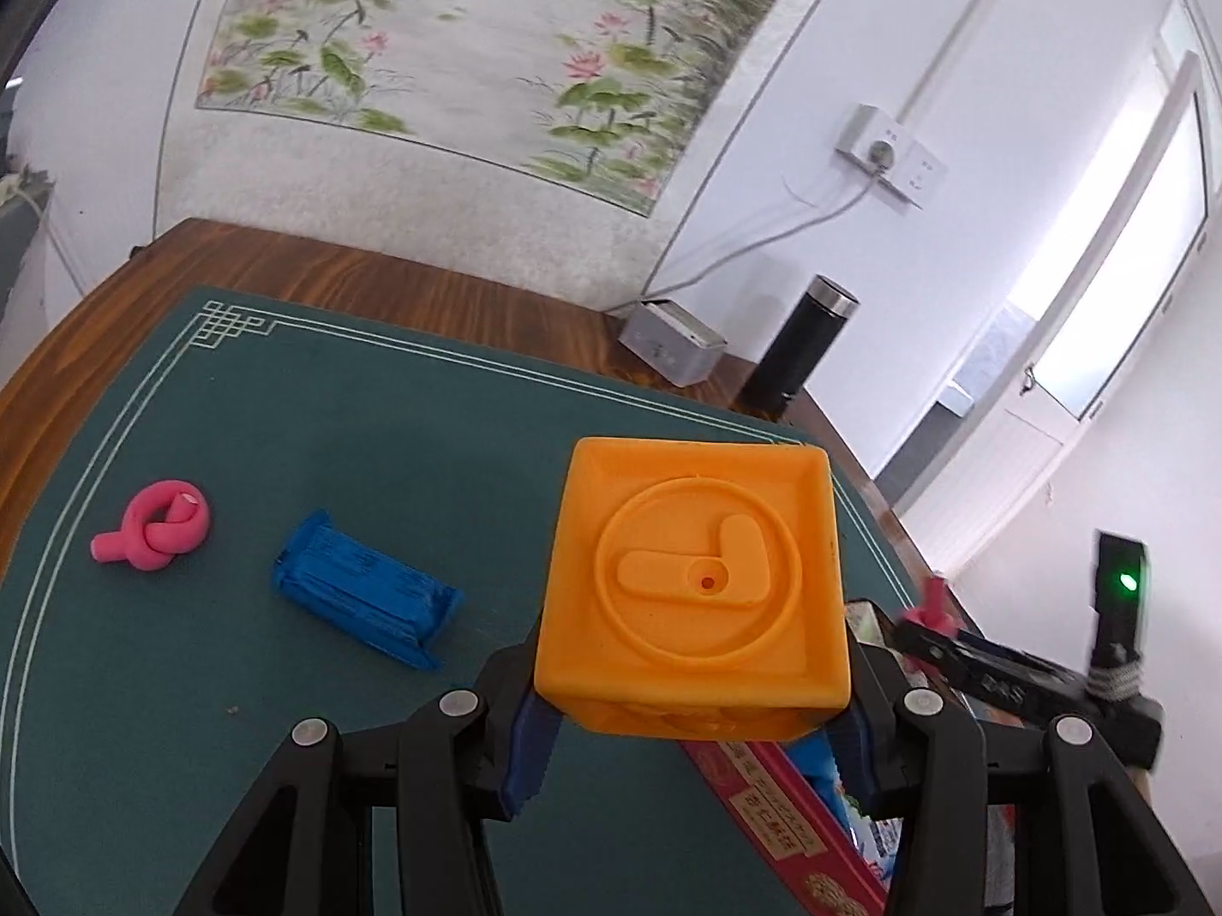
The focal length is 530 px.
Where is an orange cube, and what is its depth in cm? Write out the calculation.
Pixel: (695, 616)
Edges: (548, 585), (841, 596)
Span in pixels = √((841 - 548)² + (596 - 585)²) = 293 px
Physical span ≈ 5.2 cm
Depth = focal length · physical span / span in pixels = 530 · 5.2 / 293 = 9.4 cm
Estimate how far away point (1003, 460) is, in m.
1.169
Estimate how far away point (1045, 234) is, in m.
0.811
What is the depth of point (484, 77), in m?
0.445
